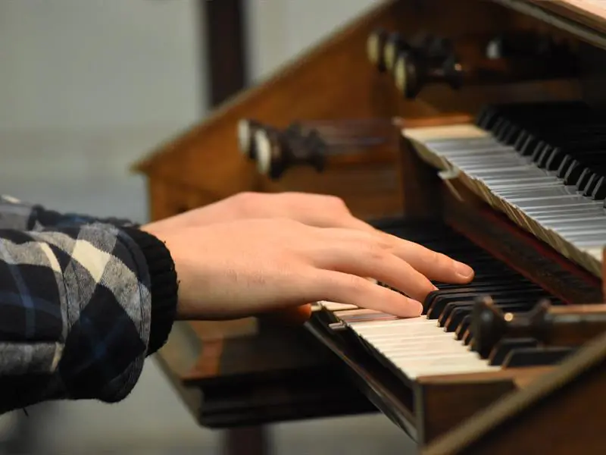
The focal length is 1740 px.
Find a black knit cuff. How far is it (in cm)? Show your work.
Position in the image: (158, 287)
Edges: (149, 233), (163, 344)
Size in pixels = √((163 - 149)² + (344 - 233)²) = 112 px
Physical size ≈ 7.9 cm
Distance = focal length × physical size / size in pixels = 1740 × 7.9 / 112 = 122.7 cm
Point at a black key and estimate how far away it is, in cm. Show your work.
Position in the image: (536, 356)
Edges: (503, 360), (575, 351)
Size in pixels = √((575 - 503)² + (360 - 351)²) = 73 px
Physical size ≈ 4.3 cm
Distance = focal length × physical size / size in pixels = 1740 × 4.3 / 73 = 102.5 cm
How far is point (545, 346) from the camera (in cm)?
102.6
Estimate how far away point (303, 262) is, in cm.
123.9
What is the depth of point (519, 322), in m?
1.03
